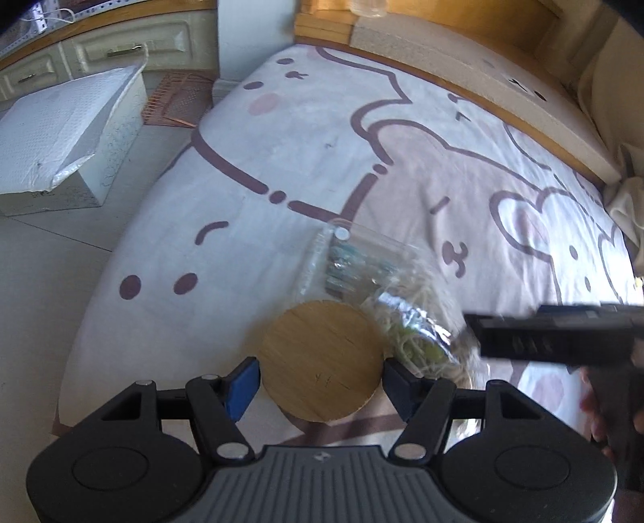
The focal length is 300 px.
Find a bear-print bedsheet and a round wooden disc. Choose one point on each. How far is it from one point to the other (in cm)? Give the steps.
Bear-print bedsheet: pixel (325, 135), depth ≈ 26.2 cm
Round wooden disc: pixel (320, 353), depth ≈ 15.0 cm
Difference across the image ≈ 18.3 cm
Depth difference = 26.2 − 15.0 = 11.2 cm
Distance = √(difference across the image² + depth difference²) = √(18.3² + 11.2²) = 21.5 cm
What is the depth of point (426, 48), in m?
0.291
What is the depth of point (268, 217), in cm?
21.9
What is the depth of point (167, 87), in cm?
44.0
